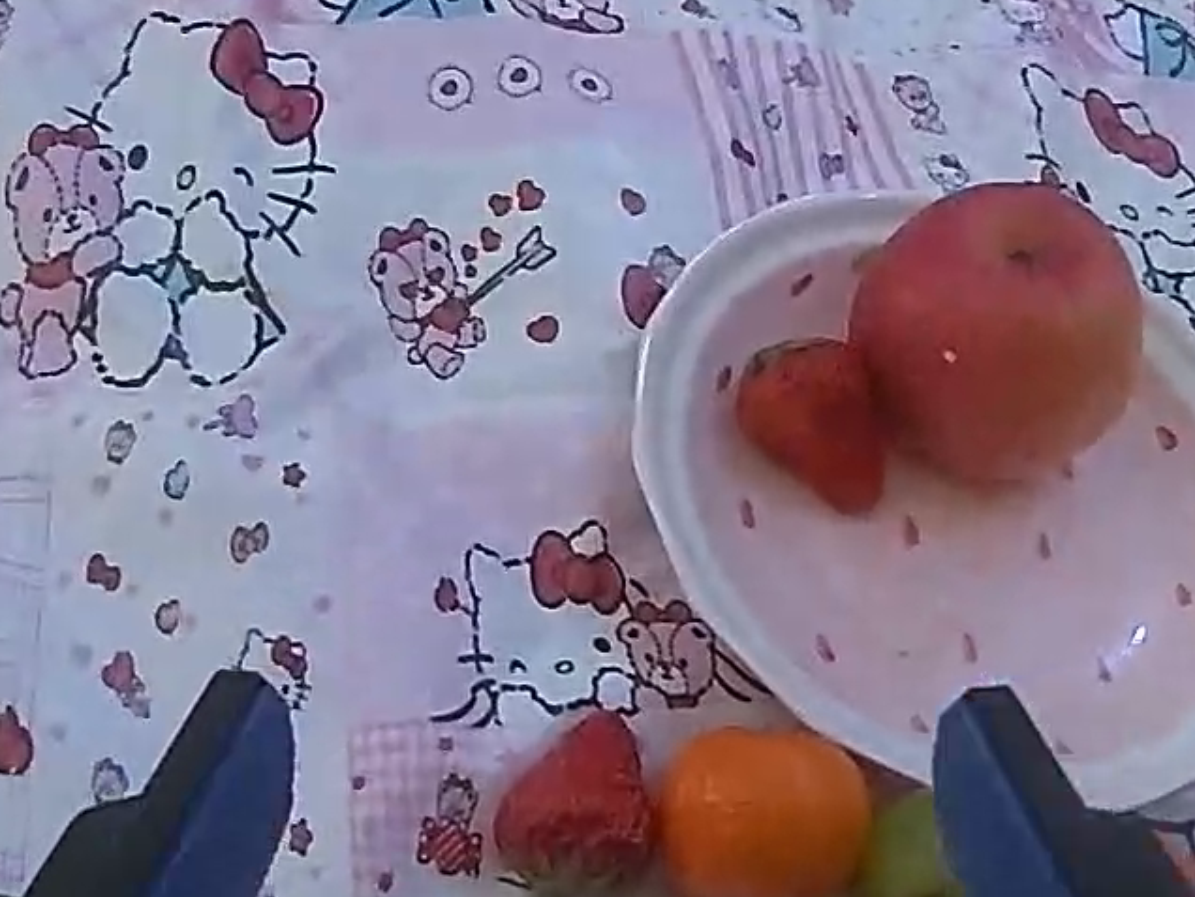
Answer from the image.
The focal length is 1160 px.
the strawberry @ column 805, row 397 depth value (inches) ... 12
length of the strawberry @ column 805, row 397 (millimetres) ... 47
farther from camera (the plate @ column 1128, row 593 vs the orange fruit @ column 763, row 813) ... plate
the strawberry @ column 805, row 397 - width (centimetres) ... 3
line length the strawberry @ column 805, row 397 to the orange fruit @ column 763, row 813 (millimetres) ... 116
